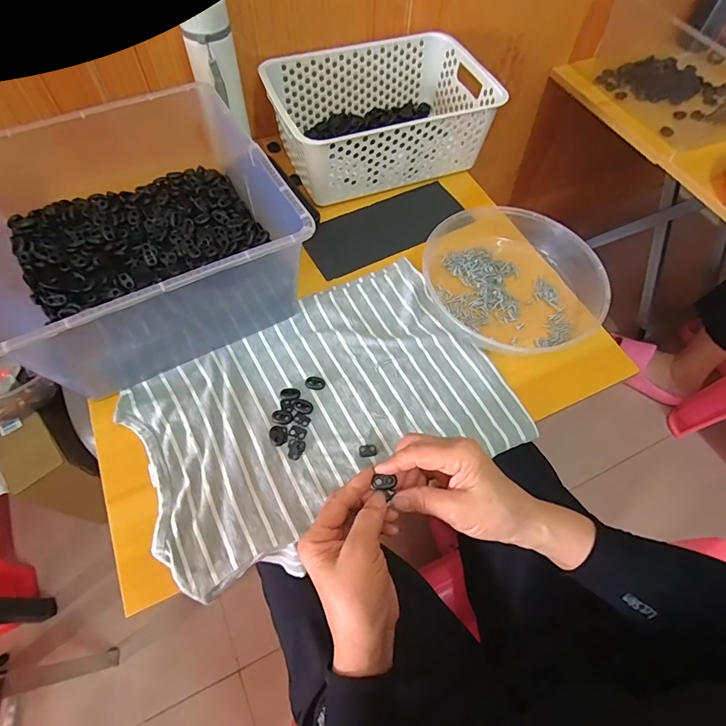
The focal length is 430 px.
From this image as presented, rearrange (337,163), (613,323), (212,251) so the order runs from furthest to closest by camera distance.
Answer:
(613,323)
(337,163)
(212,251)

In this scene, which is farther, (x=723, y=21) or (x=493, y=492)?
(x=723, y=21)

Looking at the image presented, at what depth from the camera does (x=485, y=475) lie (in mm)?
340

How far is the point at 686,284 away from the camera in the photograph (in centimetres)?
119.1

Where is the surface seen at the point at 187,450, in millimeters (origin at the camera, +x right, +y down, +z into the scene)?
(-181, 90, 440)

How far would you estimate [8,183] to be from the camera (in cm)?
50.0

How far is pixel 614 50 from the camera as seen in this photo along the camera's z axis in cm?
84.7

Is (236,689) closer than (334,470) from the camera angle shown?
No

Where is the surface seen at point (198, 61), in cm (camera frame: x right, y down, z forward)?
(-20.8, -38.1, 53.8)

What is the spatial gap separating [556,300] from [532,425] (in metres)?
0.186

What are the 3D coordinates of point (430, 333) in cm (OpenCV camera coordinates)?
(8.3, -3.6, 52.3)

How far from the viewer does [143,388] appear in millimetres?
469

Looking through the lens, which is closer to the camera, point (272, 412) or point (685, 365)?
point (272, 412)

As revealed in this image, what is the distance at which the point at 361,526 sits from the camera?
331mm

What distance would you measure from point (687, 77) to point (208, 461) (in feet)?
3.611

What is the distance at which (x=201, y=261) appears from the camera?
500 mm

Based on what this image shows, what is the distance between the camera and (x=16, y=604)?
718 millimetres

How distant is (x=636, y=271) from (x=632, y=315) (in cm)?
13.8

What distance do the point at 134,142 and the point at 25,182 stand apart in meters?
0.145

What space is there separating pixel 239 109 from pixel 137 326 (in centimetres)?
33.9

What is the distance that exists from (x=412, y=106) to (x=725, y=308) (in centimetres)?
88.1

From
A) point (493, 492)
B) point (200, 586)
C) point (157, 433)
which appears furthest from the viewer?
point (157, 433)

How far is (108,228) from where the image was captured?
20.51 inches
